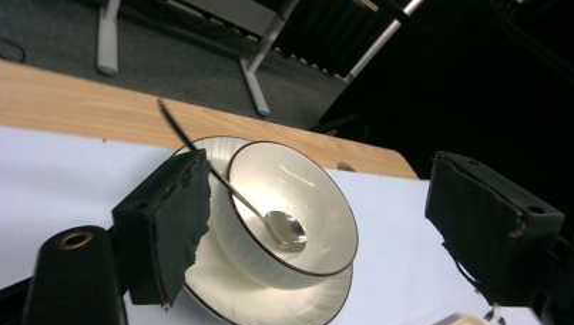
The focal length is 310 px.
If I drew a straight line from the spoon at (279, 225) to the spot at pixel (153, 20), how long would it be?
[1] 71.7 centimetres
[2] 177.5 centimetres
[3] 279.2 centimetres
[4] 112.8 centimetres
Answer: [2] 177.5 centimetres
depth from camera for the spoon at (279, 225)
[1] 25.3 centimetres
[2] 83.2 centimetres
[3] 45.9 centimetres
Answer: [1] 25.3 centimetres
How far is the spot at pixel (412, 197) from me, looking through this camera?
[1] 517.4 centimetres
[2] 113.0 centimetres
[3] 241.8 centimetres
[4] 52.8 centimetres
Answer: [4] 52.8 centimetres
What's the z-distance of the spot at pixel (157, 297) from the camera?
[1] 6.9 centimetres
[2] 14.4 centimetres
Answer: [1] 6.9 centimetres
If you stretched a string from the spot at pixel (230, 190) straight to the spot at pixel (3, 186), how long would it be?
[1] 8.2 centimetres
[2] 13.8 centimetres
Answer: [2] 13.8 centimetres
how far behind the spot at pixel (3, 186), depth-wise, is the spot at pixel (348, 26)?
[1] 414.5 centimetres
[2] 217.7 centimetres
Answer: [2] 217.7 centimetres
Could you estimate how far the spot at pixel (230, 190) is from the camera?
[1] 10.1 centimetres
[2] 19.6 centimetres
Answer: [2] 19.6 centimetres
